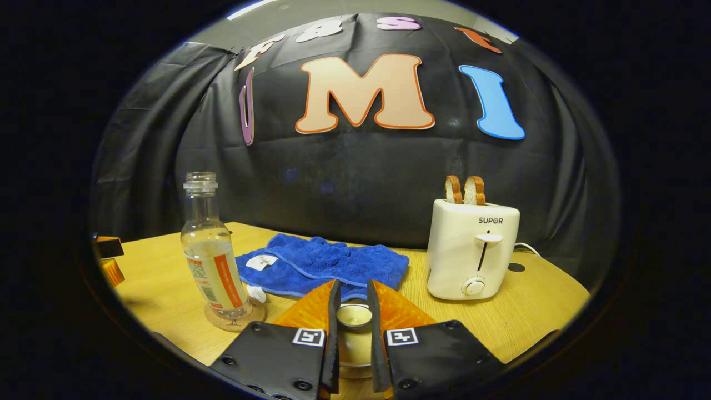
Q1. How far does the camera sit from the point at (x=280, y=109)? [millimetres]
A1. Roughly 459 mm.

Q2. Compute the norm of the vector from the blue towel at pixel (x=322, y=264) to the white toaster at pixel (x=472, y=250). [millimetres]
A2. Roughly 255 mm.

Q3. Work out how far the point at (x=256, y=187) is from the bottle at pixel (x=214, y=261). [millimetres]
A3. Roughly 506 mm.

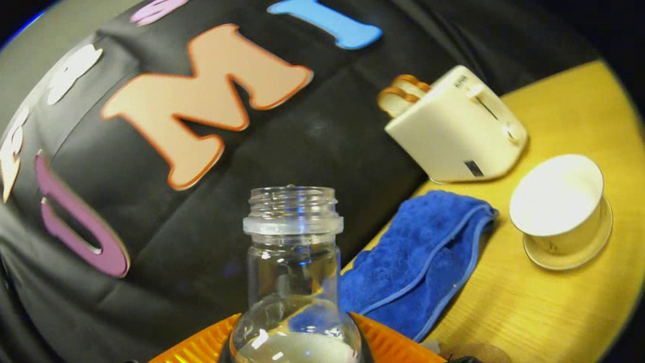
Q4. How far does the camera sit from the point at (x=218, y=331)? [millimetres]
A4. Roughly 86 mm.

Q5. Compute the norm of the vector from the point at (x=399, y=252) to the point at (x=126, y=226). [millimetres]
A5. Roughly 482 mm.

Q6. Work out how far the point at (x=218, y=331) is from the point at (x=317, y=72). [millimetres]
A6. Roughly 491 mm.

